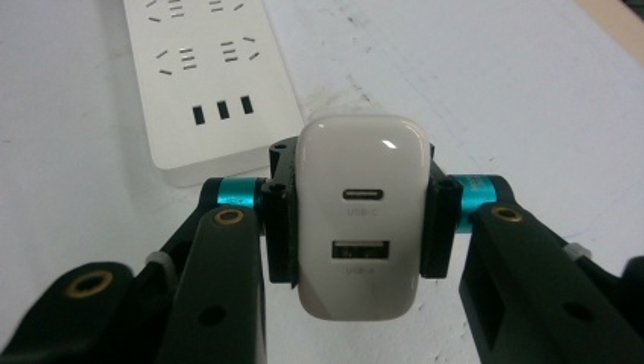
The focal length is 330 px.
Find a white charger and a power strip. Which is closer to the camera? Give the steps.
White charger: pixel (363, 158), depth ≈ 8.5 cm
Power strip: pixel (217, 97), depth ≈ 19.4 cm
Depths: 8.5 < 19.4
Closer to the camera: white charger
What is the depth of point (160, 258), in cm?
7.2
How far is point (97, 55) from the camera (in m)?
0.23
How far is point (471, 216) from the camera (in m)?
0.09
